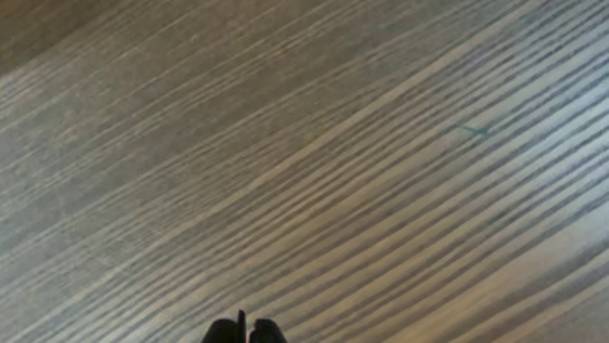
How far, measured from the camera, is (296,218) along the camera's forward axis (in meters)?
0.27

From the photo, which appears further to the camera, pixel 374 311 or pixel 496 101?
pixel 374 311

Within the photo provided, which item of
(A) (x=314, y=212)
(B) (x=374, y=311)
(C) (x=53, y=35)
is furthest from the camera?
(B) (x=374, y=311)

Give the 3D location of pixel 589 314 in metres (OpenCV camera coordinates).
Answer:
(0.142, 0.071, 0.316)

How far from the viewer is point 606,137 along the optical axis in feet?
0.94

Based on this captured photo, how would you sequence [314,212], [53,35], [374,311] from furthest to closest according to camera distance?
[374,311]
[314,212]
[53,35]

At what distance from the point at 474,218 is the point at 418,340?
68 mm

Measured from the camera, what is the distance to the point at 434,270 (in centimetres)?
29.3

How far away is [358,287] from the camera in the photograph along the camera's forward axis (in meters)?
0.29

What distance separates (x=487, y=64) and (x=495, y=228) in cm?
7.9

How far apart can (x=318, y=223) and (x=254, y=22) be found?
0.313ft

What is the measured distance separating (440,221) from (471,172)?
0.089 ft

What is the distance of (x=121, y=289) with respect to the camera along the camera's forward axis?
270 mm

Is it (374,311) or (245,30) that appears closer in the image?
(245,30)

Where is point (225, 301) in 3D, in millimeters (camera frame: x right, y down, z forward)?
(-38, 61, 281)

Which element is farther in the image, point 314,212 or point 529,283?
point 529,283

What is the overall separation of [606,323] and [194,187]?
220 mm

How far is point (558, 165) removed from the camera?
0.29m

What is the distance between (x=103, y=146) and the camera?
0.814 ft

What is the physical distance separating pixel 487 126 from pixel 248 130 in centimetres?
10.8

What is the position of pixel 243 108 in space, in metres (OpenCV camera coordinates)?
(-0.027, -0.027, 0.253)

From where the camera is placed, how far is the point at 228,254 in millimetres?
273

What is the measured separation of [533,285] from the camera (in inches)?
12.00
